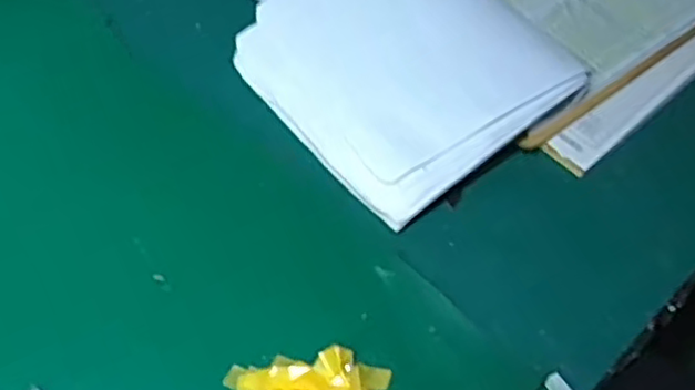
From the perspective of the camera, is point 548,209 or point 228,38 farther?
point 228,38

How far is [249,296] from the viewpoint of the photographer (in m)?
0.529

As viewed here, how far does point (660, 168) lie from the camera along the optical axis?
591mm

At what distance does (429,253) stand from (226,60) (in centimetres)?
24.1

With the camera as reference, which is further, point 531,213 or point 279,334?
point 531,213

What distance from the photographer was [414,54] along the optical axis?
58.3cm

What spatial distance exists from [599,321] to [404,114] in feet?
0.670

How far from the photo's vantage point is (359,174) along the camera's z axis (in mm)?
571

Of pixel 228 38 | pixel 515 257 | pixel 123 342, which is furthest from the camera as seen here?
pixel 228 38

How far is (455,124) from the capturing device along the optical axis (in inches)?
22.45

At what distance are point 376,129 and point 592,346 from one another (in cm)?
21.8

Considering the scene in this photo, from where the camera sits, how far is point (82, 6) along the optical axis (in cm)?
67.2

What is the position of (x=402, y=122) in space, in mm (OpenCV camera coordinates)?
(42, -56, 578)

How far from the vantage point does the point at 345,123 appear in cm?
59.1

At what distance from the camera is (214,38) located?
650 mm

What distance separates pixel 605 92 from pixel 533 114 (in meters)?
0.094

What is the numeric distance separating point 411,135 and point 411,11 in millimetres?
99

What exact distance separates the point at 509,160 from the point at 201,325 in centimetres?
27.0

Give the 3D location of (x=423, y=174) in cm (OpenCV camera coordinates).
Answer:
(5.5, -1.5, 55.4)

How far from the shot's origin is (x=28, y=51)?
640mm

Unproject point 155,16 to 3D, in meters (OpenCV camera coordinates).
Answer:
(-0.173, -0.161, 0.668)

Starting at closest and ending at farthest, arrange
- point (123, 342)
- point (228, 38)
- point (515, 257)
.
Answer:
point (123, 342) → point (515, 257) → point (228, 38)

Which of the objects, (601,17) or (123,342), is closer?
(123,342)
